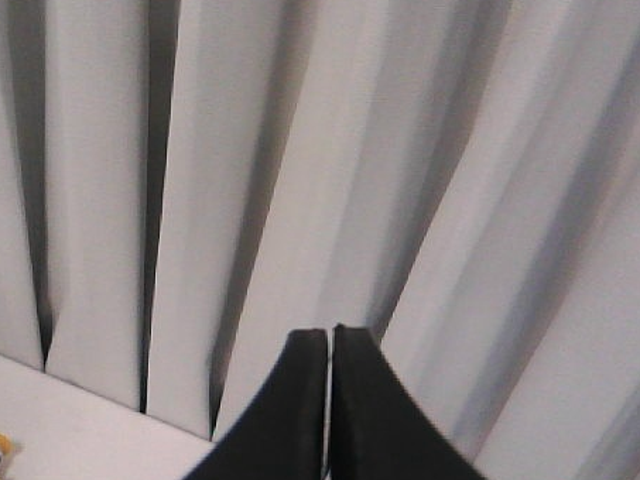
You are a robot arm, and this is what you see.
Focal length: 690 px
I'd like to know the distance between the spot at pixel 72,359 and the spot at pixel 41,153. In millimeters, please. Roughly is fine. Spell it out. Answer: Two hundred twenty-nine millimetres.
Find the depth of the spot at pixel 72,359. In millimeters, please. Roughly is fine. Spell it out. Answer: Seven hundred forty-nine millimetres.
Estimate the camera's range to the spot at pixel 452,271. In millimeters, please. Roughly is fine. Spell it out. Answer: Five hundred nineteen millimetres.
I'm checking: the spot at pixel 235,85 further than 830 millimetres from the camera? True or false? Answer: False.
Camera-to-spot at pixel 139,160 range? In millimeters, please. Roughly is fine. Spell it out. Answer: Five hundred ninety-two millimetres.
